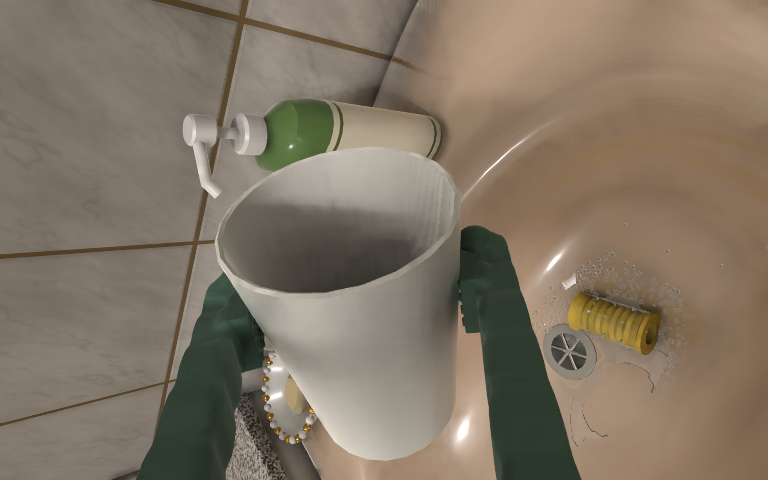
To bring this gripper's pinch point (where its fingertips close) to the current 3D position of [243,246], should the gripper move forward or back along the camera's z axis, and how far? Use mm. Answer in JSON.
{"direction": "back", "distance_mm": 26}

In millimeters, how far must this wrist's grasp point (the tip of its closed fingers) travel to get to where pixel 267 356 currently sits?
477

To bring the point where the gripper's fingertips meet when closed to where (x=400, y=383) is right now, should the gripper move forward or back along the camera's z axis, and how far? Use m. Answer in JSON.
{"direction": "back", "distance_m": 0.034}

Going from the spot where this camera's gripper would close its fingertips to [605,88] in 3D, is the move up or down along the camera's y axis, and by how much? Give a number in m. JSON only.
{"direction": "up", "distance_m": 0.107}

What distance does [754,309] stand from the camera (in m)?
0.32

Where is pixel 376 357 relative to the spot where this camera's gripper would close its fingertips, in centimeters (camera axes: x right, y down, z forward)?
(0.7, 1.8, -4.7)

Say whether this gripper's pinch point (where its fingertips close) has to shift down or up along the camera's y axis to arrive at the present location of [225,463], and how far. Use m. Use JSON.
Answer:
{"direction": "down", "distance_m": 0.033}

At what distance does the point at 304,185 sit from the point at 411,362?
0.237ft

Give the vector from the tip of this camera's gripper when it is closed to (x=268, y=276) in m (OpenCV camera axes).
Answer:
(-0.031, -0.002, -0.013)

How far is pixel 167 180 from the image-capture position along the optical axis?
370 millimetres

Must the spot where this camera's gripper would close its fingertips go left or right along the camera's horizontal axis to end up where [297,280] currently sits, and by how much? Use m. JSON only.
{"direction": "left", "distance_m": 0.024}

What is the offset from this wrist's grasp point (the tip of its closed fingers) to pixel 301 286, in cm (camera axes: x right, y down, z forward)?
(-2.3, 0.4, 0.5)

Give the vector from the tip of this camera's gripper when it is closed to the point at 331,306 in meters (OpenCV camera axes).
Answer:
(-0.003, 0.002, -0.064)

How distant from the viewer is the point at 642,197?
0.36m

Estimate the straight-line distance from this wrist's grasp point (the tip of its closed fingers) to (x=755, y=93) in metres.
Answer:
0.22

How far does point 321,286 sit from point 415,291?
7.8 centimetres

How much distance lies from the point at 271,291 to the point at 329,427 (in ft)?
0.26

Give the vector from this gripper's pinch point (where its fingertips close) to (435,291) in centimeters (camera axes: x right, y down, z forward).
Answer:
(2.3, 0.0, -5.0)

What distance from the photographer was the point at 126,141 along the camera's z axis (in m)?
0.33

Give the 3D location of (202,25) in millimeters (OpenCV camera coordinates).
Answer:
(-123, -146, 314)
